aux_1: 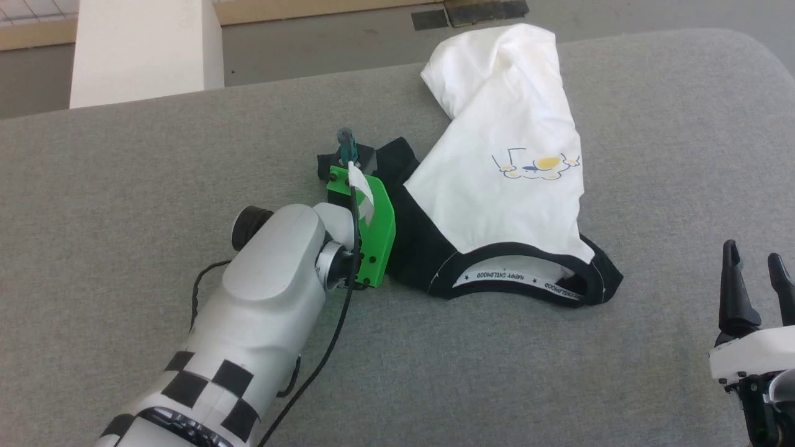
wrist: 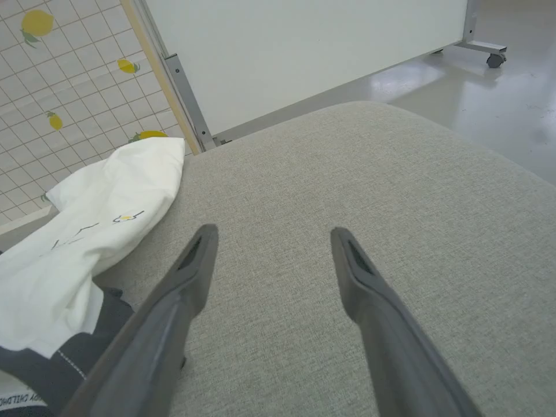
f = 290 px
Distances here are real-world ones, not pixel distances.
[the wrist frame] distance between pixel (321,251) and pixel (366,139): 175 mm
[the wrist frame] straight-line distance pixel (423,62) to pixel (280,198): 1377 mm
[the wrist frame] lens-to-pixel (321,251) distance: 224 mm
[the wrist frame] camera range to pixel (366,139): 338 mm
